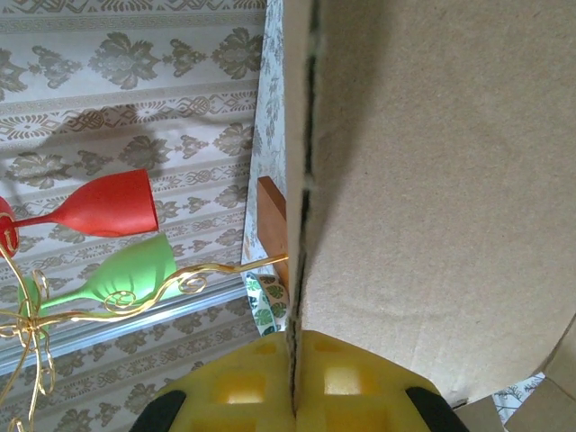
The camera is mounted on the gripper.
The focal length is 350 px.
Q: Camera-to-point column 153, row 365 range (meters)? Just the number.
A: 0.812
Q: What's the range from the camera to point column 30, row 103 (meters)? Just the number.
A: 0.387
Q: Point column 43, row 122 vs point column 251, row 109, which is nearer the lens?
A: point column 43, row 122
